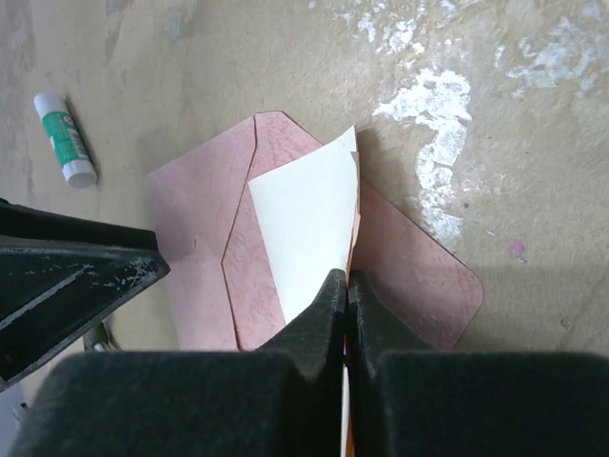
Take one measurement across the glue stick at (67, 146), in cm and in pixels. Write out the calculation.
True span ≈ 8.0 cm
Opposite edges: (45, 92), (85, 187)
Span in the image = sqrt((85 - 45)^2 + (187 - 92)^2) = 103 px
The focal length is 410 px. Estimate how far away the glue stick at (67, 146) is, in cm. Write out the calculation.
Depth = focal length * true span / span in the image = 410 * 8.0 / 103 = 31.8 cm
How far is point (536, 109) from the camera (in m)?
0.106
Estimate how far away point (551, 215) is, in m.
0.108
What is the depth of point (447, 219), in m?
0.127
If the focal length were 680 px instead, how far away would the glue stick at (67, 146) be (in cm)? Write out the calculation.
Depth = focal length * true span / span in the image = 680 * 8.0 / 103 = 52.8 cm
